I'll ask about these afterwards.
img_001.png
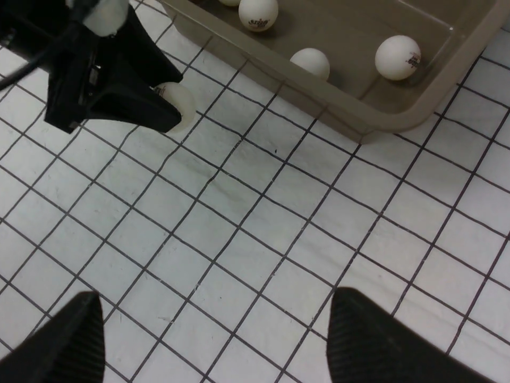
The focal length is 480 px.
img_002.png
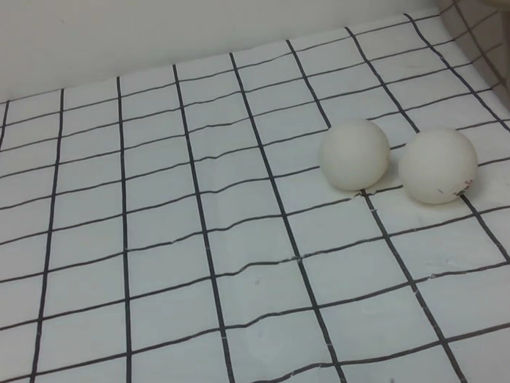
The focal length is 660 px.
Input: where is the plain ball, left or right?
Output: right
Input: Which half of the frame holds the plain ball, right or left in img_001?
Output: right
